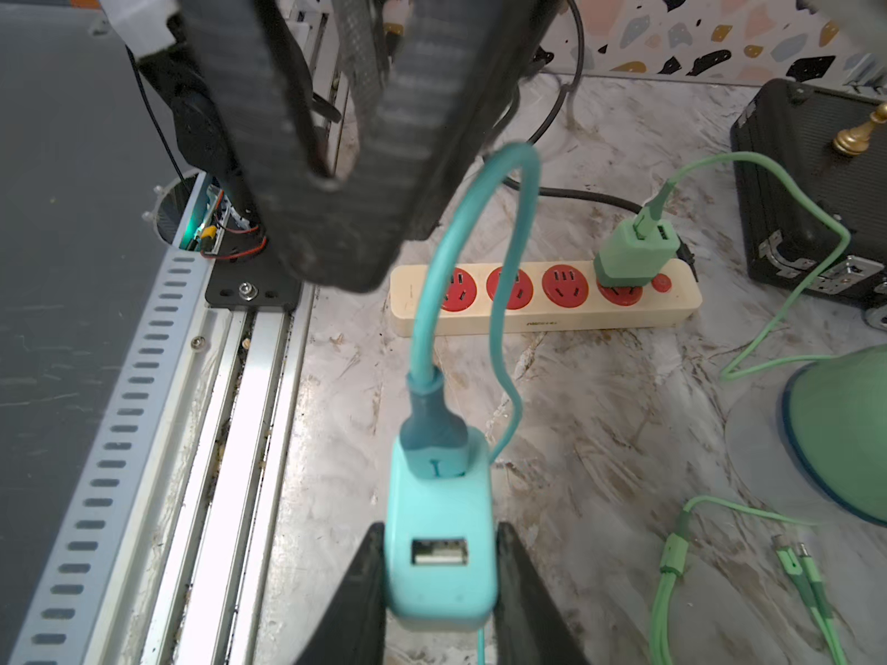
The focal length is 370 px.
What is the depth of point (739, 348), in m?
0.313
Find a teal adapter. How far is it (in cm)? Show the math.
Location: (439, 546)
Edge pixels: (385, 533), (494, 527)
Size in pixels = √((494 - 385)² + (533 - 527)²) = 109 px
Real size ≈ 2.5 cm
Distance = focal length × real size / size in pixels = 370 × 2.5 / 109 = 8.5 cm
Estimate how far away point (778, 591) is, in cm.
24.1
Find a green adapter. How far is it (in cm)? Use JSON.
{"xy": [643, 243], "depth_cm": 25.4}
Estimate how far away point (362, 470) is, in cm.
25.6
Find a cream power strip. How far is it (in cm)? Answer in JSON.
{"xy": [557, 298], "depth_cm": 28.6}
